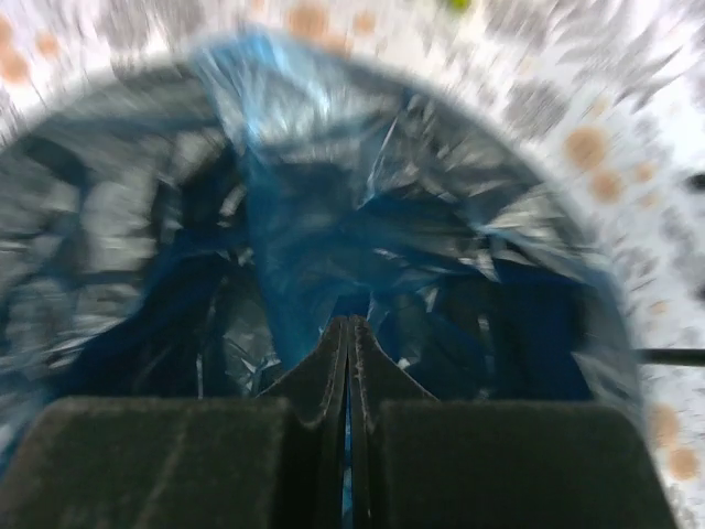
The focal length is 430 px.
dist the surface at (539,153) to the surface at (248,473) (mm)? 436 millimetres.
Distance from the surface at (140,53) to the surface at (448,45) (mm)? 298 millimetres.
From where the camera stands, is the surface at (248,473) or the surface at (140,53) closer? The surface at (248,473).
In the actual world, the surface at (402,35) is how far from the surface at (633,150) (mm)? 246 millimetres.
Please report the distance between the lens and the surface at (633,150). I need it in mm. 406 millimetres.
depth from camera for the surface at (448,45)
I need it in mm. 413 millimetres.
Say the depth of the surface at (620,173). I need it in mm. 405 millimetres.
